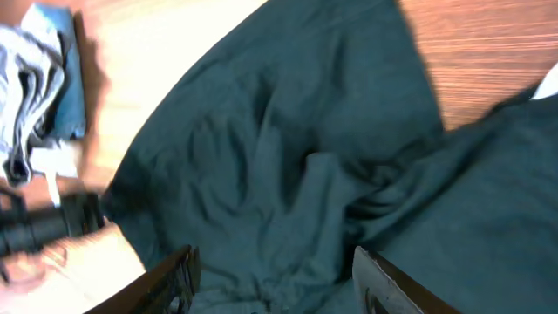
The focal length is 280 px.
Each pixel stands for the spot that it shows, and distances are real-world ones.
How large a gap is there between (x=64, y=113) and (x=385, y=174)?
1.701 feet

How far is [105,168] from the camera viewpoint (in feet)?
1.56

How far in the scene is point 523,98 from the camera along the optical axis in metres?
0.22

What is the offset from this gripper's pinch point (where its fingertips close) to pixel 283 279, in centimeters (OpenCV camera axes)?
(0.9, 10.3, 22.0)

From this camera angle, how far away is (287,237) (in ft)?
1.01

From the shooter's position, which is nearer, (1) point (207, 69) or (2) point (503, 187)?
(2) point (503, 187)

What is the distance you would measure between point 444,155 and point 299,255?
0.17 metres

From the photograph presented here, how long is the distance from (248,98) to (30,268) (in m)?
0.63

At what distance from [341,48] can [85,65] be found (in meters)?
0.47

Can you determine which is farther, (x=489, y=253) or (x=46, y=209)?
(x=46, y=209)

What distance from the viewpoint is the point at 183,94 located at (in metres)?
0.39

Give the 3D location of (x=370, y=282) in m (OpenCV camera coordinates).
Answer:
(0.028, 0.037, 0.082)

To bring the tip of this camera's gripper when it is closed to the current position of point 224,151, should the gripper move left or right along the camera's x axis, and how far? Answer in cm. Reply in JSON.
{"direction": "left", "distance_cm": 6.5}

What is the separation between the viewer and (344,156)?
0.29m

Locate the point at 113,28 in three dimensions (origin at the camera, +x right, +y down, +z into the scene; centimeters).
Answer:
(-27.1, -21.3, 46.7)

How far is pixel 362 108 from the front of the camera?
278mm

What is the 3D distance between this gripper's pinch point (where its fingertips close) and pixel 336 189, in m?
0.19

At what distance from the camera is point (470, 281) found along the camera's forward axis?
234 mm

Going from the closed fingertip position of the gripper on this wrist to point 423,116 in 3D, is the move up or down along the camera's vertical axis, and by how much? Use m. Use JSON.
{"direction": "up", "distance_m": 0.070}

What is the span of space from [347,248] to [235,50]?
0.26 meters

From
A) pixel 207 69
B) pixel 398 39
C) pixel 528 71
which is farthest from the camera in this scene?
pixel 207 69

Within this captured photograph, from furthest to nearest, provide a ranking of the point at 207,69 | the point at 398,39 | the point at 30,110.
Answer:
1. the point at 30,110
2. the point at 207,69
3. the point at 398,39

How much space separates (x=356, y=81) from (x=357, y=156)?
75 millimetres

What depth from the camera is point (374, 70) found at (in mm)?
273

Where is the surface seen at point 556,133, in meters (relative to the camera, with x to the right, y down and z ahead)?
(0.204, -0.017, 0.204)

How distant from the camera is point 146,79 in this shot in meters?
0.43

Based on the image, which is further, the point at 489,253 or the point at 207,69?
the point at 207,69
